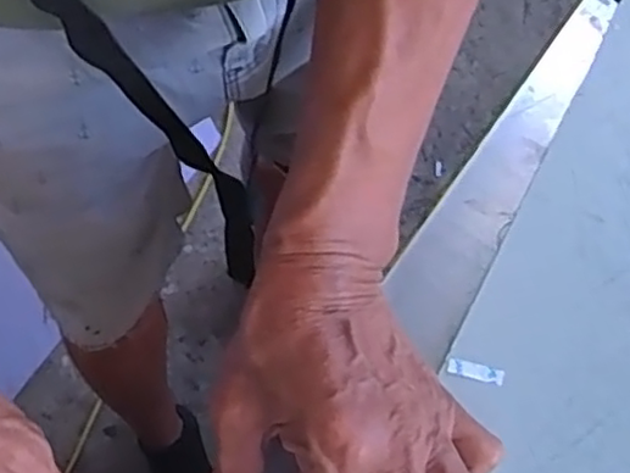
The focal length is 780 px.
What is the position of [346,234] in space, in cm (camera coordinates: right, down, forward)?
(1.3, -0.1, 31.6)

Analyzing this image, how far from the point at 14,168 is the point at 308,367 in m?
0.276

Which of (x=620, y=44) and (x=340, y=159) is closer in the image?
(x=340, y=159)

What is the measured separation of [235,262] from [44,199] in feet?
0.431

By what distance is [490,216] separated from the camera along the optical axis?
38.0cm

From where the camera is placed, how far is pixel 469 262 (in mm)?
373

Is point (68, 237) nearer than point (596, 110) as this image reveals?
No

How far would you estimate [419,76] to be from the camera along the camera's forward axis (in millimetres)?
299

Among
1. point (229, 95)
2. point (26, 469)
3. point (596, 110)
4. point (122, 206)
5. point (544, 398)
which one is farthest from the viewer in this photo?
point (122, 206)

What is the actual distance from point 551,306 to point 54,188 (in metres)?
0.320

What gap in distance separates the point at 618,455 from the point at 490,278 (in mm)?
95

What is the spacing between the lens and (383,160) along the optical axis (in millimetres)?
310

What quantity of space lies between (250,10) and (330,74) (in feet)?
0.422

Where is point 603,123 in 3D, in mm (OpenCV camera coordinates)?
(147, -57, 393)

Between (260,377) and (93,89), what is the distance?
0.679 feet

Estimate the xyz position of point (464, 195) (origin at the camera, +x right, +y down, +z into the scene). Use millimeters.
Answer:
(74, -20, 384)

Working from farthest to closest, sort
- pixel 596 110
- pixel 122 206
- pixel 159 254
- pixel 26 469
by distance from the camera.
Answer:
pixel 159 254 > pixel 122 206 > pixel 596 110 > pixel 26 469

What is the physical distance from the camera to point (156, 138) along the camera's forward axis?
486 millimetres

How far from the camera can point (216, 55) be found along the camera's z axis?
46.5cm

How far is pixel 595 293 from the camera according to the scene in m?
0.365

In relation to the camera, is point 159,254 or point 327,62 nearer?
point 327,62

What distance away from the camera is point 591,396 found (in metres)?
0.347

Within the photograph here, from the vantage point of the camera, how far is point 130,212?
559 millimetres
